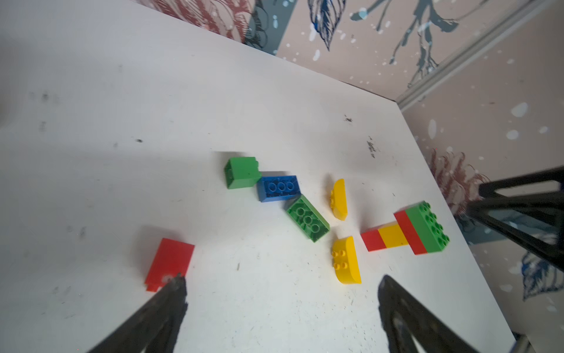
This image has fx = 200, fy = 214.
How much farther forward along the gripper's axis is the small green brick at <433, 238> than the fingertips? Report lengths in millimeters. 148 mm
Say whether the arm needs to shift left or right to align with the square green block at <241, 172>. left
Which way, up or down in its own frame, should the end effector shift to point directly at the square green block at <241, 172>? down
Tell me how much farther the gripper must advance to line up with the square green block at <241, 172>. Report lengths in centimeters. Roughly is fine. 17 cm
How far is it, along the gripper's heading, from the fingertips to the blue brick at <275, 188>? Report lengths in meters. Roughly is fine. 0.19 m
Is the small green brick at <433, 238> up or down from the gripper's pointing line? down
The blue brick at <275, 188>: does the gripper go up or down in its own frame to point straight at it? down
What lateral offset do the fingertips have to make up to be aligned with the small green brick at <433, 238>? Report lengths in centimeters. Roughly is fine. right by 22 cm
